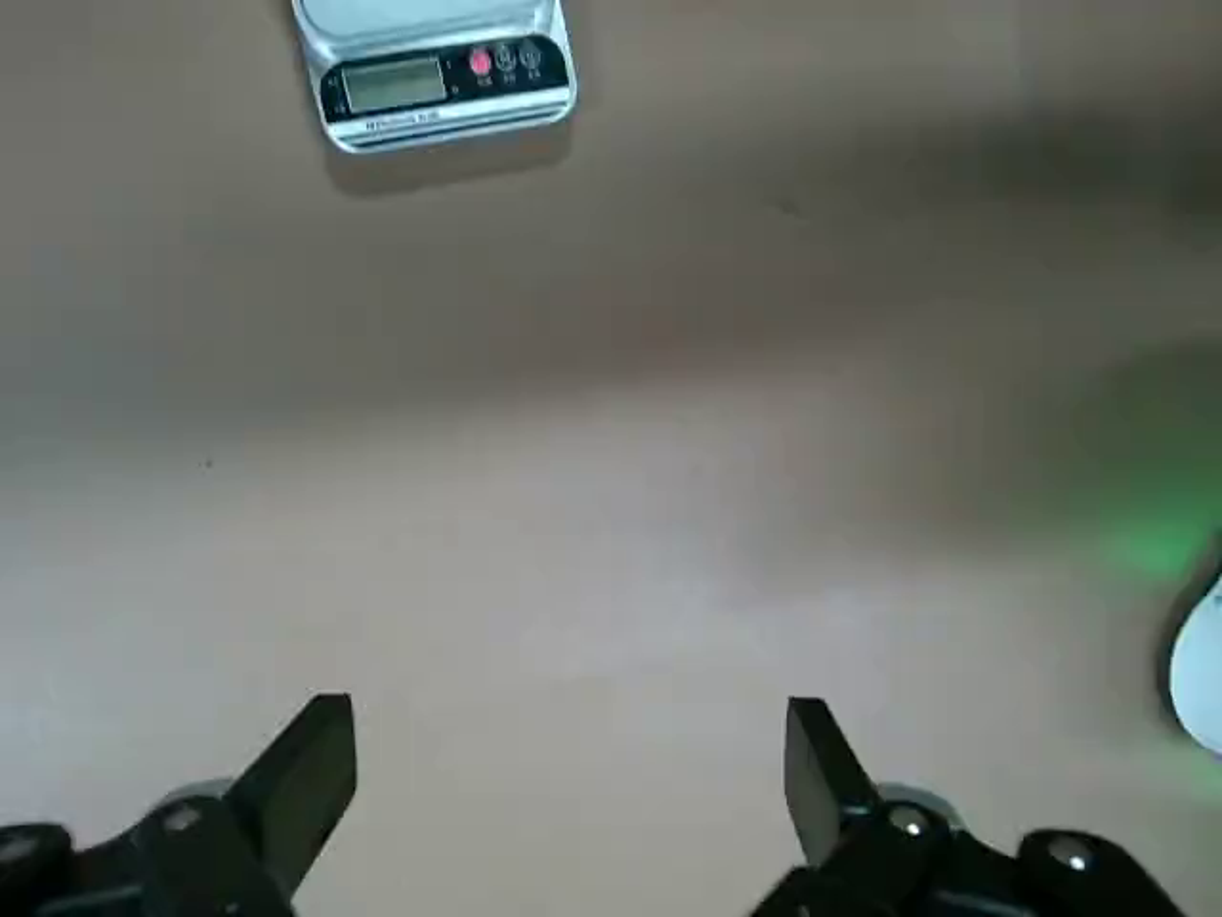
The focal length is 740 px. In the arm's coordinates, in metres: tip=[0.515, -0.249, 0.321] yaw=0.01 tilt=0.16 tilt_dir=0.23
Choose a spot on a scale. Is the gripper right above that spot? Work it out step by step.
Scale: at (434, 65)
Where the gripper would land: (533, 502)
Gap right in the picture: about -0.053 m
Gap up in the picture: about 0.256 m
Picture right, in the arm's axes = (cos(yaw), sin(yaw)) = (cos(0.01), sin(0.01)) = (1.000, 0.010)
Picture up, in the arm's axes = (-sin(yaw), cos(yaw)) = (-0.010, 1.000)
Move = gap right * picture right + gap up * picture up = -0.053 * (1.000, 0.010) + 0.256 * (-0.010, 1.000) = (-0.056, 0.255) m
Target = tip + move = (0.515, -0.249) + (-0.056, 0.255) = (0.459, 0.006) m
Length of the move = sqrt((-0.056)^2 + 0.255^2) = 0.261 m
Lined up (within 0.02 m)? 0.261 >= 0.02, so no
